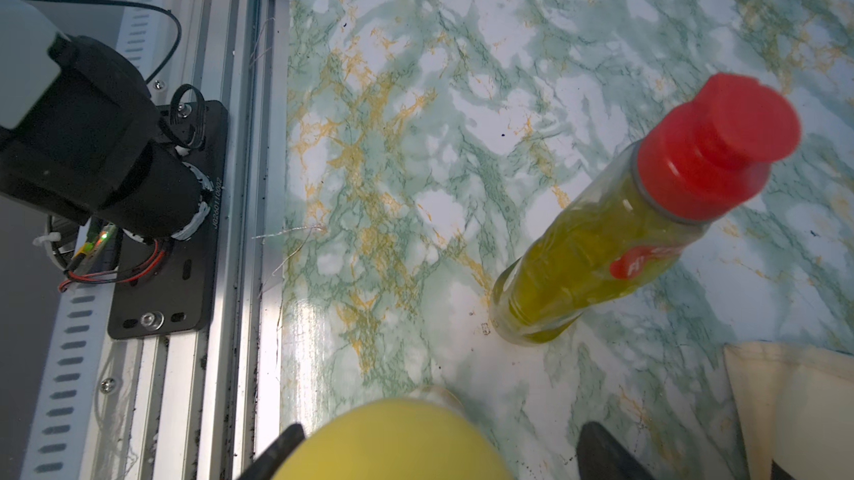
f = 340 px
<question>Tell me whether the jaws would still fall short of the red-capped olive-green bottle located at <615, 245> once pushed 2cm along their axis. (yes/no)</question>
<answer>yes</answer>
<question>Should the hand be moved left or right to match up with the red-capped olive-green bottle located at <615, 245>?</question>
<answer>Compared with the jaws, the red-capped olive-green bottle located at <615, 245> is off to the right.</answer>
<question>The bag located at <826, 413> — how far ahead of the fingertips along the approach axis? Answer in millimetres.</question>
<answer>The forward offset of the bag located at <826, 413> from the gripper's fingertips along the tool axis is 62mm.</answer>
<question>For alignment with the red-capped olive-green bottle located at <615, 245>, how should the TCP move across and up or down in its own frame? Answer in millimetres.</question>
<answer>The in-plane displacement from the gripper axis to the red-capped olive-green bottle located at <615, 245> amounts to 62mm to the right and 36mm up.</answer>
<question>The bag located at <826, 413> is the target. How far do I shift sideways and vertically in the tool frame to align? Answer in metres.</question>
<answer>The sideways and vertical offset from the gripper's axis to the bag located at <826, 413> is 0.203m to the right and 0.064m down.</answer>
